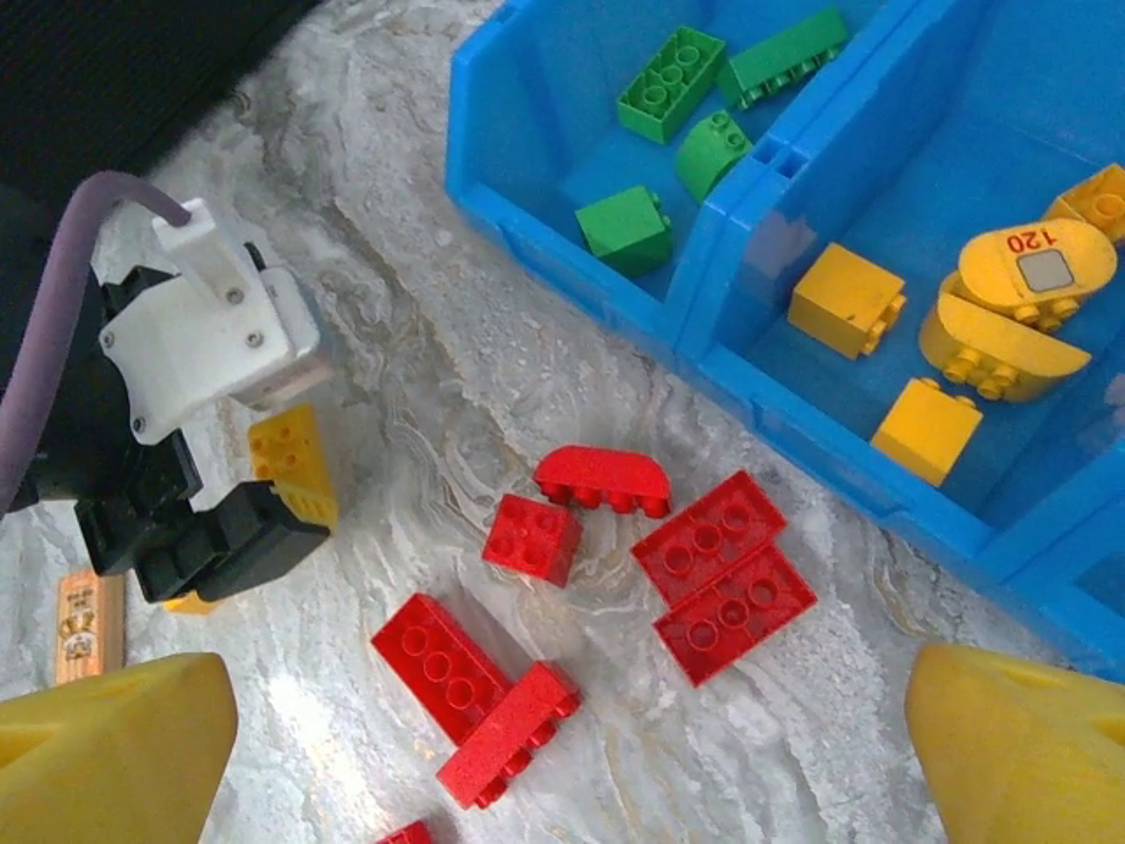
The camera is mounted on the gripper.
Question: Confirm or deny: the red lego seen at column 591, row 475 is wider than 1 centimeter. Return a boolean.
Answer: True

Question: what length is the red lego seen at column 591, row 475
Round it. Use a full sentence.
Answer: The estimated length of the red lego seen at column 591, row 475 is 6 centimeters.

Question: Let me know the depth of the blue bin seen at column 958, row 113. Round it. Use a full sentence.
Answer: The depth of the blue bin seen at column 958, row 113 is 36 centimeters.

